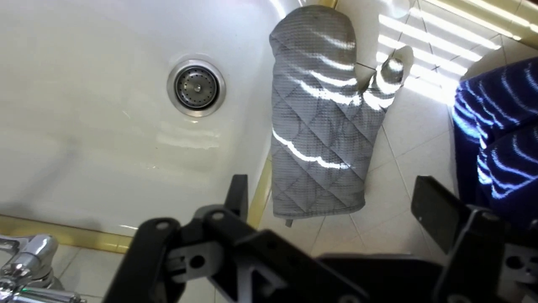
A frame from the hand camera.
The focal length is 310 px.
Please work out how wide the round steel drain at (196, 89) is. Answer in mm. -> approx. 113 millimetres
